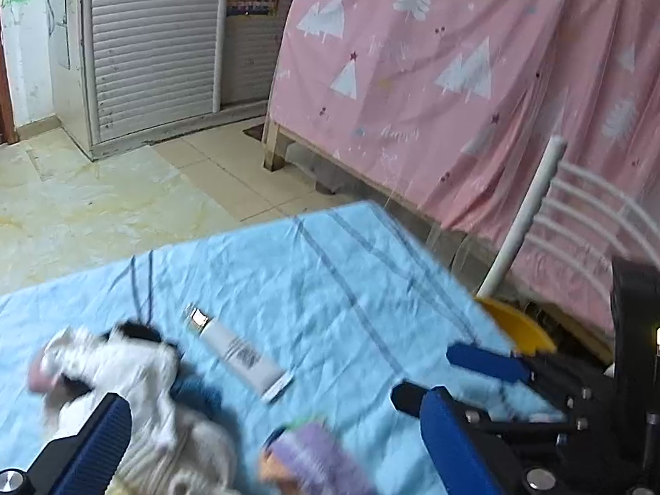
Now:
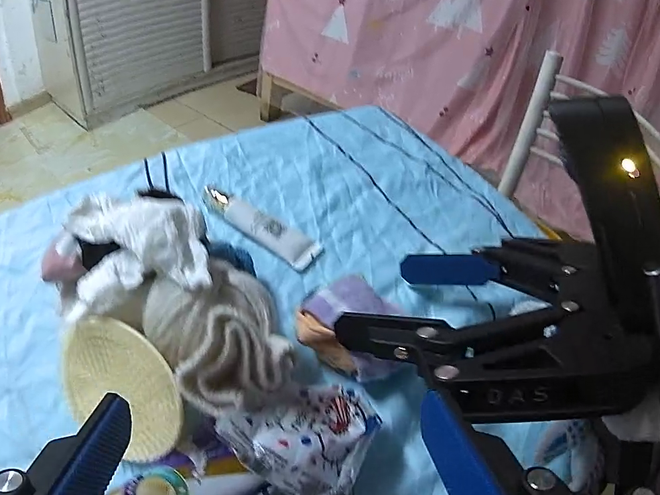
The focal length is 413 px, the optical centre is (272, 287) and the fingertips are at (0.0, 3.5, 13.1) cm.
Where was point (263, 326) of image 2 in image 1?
[221, 481]
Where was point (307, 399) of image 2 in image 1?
out of view
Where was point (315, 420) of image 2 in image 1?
out of view
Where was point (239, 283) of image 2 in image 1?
[203, 438]
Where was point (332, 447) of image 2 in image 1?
out of view
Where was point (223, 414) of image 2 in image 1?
out of view
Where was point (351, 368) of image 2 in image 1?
out of view
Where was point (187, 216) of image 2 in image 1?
[160, 369]
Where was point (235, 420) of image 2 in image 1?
out of view
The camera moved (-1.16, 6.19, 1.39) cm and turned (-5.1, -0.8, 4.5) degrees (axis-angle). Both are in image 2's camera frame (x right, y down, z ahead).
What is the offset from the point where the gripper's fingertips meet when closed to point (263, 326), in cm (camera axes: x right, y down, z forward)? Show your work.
Match in image 1: (221, 481)
Lens distortion: too large to triangulate
Estimated depth ≈ 18.2 cm
Right of the camera = (x - centre x) × depth / focal length = (263 - 272) × 18.2 / 413 = -0.4 cm
Down from the camera = (y - centre y) × depth / focal length = (326 - 287) × 18.2 / 413 = 1.7 cm
Offset = (right, down, depth) - fingertips = (-0.4, 1.7, 18.2) - (0.0, 3.5, 13.1) = (-0.4, -1.8, 5.1) cm
Between the fingers? no
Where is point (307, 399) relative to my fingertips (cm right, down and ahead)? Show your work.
Match in image 1: out of view, so can't triangulate
Estimated depth ≈ 16.7 cm
Right of the camera = (x - centre x) × depth / focal length = (307 - 272) × 16.7 / 413 = 1.4 cm
Down from the camera = (y - centre y) × depth / focal length = (399 - 287) × 16.7 / 413 = 4.5 cm
Offset = (right, down, depth) - fingertips = (1.4, 4.5, 16.7) - (0.0, 3.5, 13.1) = (1.4, 1.0, 3.6) cm
Between the fingers? no
